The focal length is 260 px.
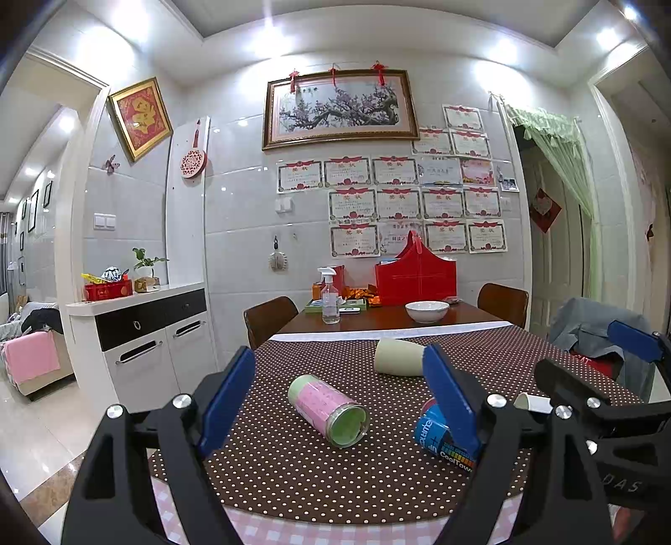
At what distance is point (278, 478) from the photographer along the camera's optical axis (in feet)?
0.792

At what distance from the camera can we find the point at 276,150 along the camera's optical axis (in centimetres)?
143.1

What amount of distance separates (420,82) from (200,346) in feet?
7.329

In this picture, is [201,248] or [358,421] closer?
[358,421]

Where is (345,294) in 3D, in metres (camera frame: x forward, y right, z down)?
(1.388, 0.043, 0.075)

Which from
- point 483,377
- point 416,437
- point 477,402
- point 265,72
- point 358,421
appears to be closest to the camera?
point 477,402

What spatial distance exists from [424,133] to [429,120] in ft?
0.391

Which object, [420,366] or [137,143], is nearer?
[420,366]

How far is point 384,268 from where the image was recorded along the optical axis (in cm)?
126.8

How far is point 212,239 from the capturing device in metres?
1.521

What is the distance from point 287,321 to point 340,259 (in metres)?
0.500

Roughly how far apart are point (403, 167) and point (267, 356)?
4.164 feet

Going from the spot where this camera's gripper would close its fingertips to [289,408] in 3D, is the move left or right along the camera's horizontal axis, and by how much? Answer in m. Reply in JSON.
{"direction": "left", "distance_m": 0.084}

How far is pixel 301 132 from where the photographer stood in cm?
139.8

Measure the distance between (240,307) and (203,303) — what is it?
0.830ft

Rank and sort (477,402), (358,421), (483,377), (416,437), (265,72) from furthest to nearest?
(265,72) > (483,377) > (358,421) > (416,437) > (477,402)

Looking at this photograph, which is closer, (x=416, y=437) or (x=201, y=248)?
(x=416, y=437)

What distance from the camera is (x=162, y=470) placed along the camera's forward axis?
21.0 centimetres

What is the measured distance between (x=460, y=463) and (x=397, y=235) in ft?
4.301

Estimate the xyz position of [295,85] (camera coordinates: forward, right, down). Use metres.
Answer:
(1.362, -0.284, -1.309)

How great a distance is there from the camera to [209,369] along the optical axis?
1.441 metres

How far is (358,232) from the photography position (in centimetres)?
144.5

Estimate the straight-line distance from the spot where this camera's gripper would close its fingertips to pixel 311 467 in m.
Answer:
0.244

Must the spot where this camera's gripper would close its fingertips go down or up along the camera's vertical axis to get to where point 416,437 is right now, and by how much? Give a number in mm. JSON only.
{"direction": "down", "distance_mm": 165}

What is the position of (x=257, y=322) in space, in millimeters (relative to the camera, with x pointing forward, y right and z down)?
(946, -303, 159)

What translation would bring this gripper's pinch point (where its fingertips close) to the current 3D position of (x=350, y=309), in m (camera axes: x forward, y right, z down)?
(1.037, 0.059, 0.095)

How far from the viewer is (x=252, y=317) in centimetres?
93.0
